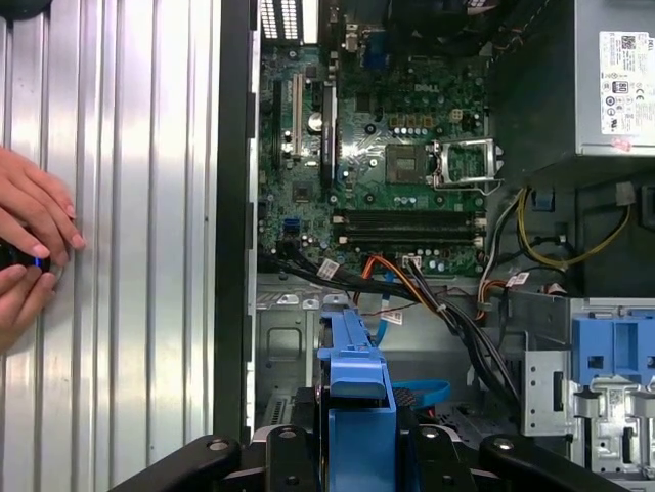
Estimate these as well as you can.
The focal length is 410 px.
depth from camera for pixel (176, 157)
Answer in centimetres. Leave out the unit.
44.7
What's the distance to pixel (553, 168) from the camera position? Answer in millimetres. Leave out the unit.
339
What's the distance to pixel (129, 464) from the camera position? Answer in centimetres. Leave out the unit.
43.5
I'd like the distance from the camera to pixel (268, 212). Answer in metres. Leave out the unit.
0.426
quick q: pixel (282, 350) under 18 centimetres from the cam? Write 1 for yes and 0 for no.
0
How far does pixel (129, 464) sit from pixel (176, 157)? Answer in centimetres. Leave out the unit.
33.8
